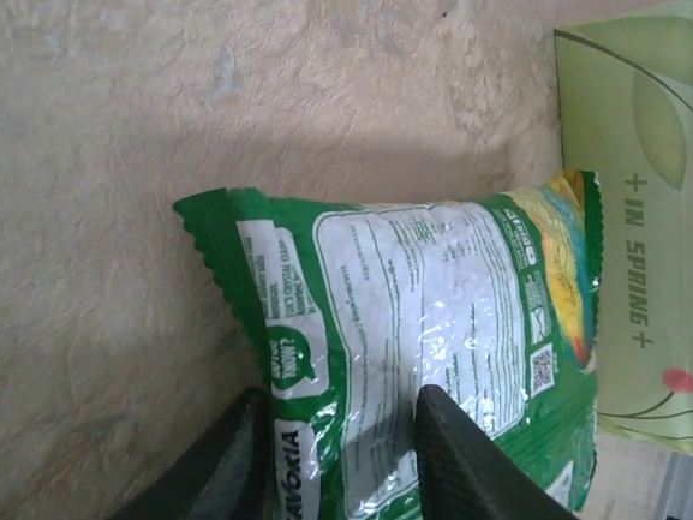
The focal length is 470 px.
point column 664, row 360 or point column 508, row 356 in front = point column 508, row 356
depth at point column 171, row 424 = 9 centimeters
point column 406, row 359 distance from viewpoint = 9 centimeters
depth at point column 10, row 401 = 7 centimeters
